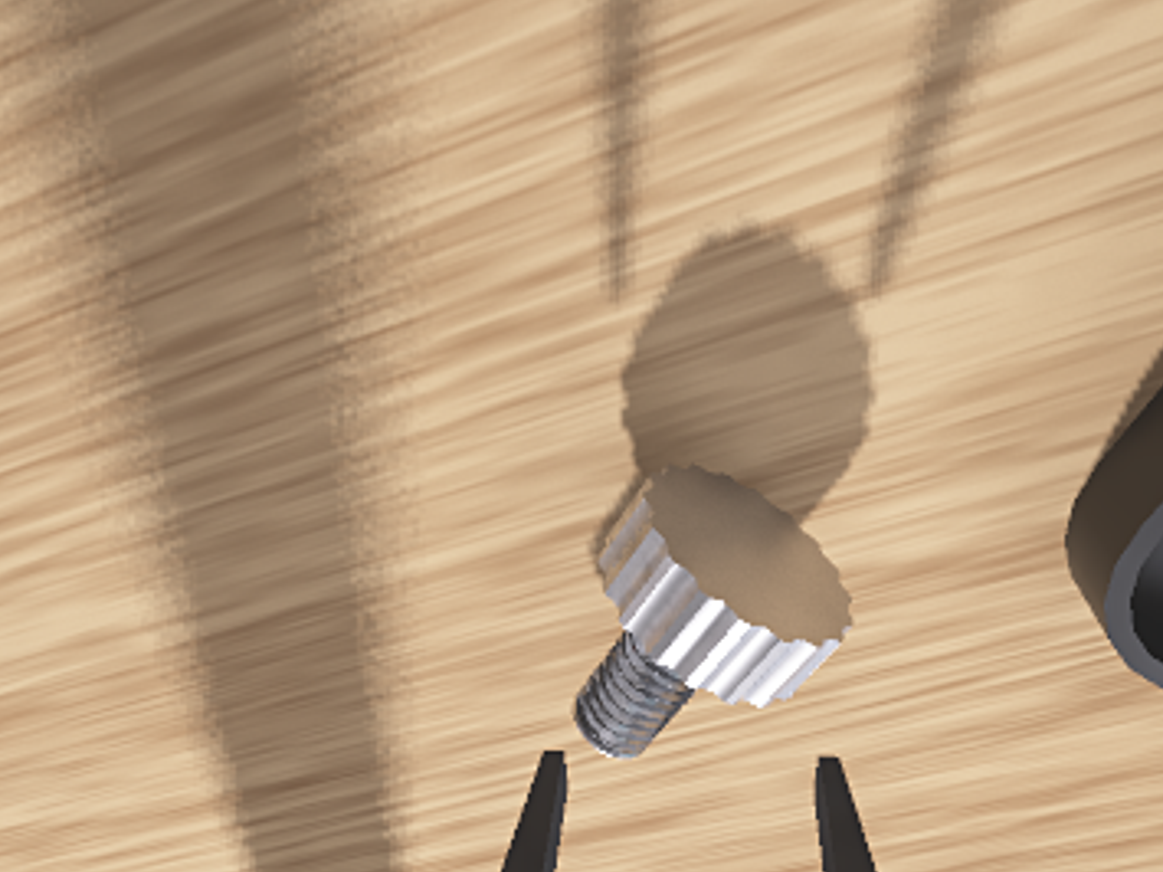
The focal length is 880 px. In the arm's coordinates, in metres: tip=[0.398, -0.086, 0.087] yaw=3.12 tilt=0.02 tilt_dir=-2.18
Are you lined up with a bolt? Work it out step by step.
Bolt: pixel (705, 608)
Spot straight below the gripper: (690, 656)
Gap right in the image ≈ 0.003 m
Gap up in the image ≈ 0.023 m
Image right, in the arm's axes = (cos(yaw), sin(yaw)) = (cos(3.12), sin(3.12)) = (-1.000, 0.022)
Image up, in the arm's axes = (-sin(yaw), cos(yaw)) = (-0.022, -1.000)
Move = gap right × image right + gap up × image up = 0.003 × (-1.000, 0.022) + 0.023 × (-0.022, -1.000) = (-0.004, -0.023) m
Target = tip + move = (0.398, -0.086) + (-0.004, -0.023) = (0.394, -0.109) m
Length of the move = √((-0.004)² + (-0.023)²) = 0.023 m
Lined up (within 0.02 m)? 0.023 ≥ 0.02, so no
